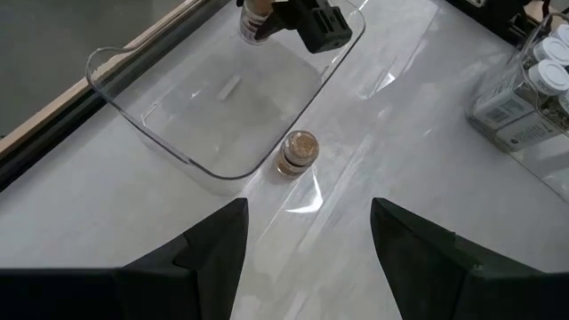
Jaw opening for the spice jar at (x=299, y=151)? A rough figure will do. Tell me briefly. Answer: Looks like 0.04 m.
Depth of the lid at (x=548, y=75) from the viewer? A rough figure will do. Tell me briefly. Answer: About 0.35 m.
